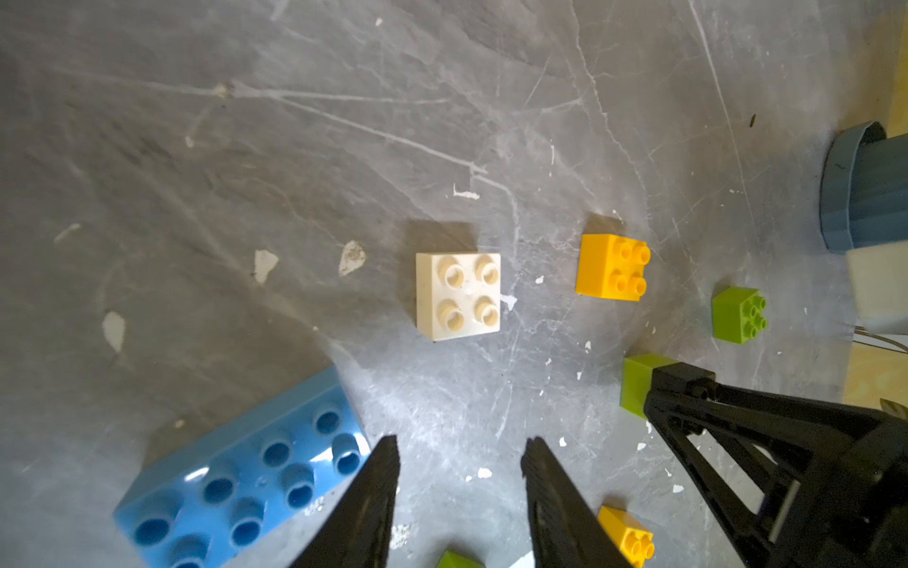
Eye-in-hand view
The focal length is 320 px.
| the yellow brick located at (x=613, y=257) width, estimated (centimetres) | 3.4 |
| the blue brick located at (x=219, y=493) depth estimate (centimetres) | 9.5 |
| the lime green brick located at (x=739, y=306) depth from viewpoint (centimetres) | 23.4 |
